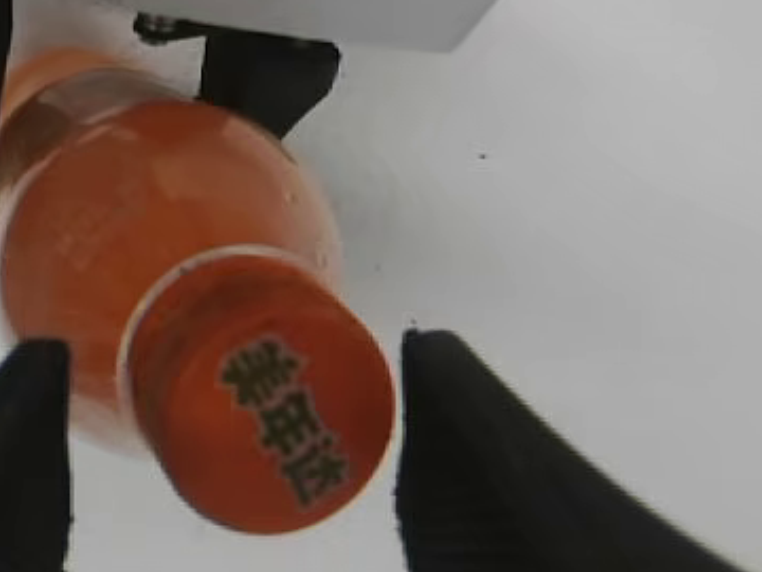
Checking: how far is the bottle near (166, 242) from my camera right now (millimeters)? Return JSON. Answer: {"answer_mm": 136}
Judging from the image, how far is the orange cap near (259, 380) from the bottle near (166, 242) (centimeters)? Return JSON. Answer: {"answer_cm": 2.9}
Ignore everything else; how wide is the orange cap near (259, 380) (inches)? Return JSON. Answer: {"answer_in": 1.3}
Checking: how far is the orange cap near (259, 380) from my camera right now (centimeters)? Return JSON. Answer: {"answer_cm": 11.3}
